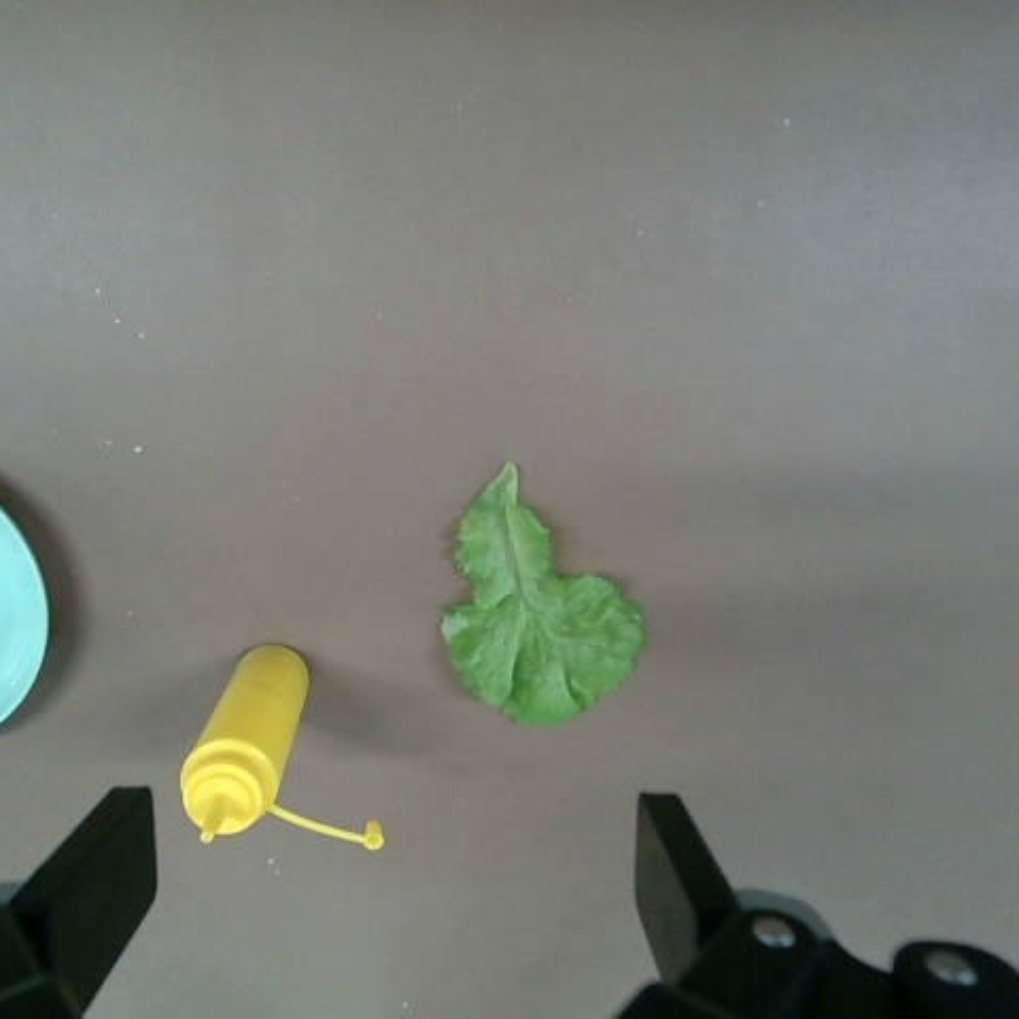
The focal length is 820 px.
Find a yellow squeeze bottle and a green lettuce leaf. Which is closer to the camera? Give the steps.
Yellow squeeze bottle: pixel (232, 769), depth ≈ 37.5 cm
Green lettuce leaf: pixel (544, 642), depth ≈ 52.5 cm
Comparison: 37.5 < 52.5
Closer to the camera: yellow squeeze bottle
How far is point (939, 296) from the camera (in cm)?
49.6
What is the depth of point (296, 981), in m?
0.595
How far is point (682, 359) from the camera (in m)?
0.501
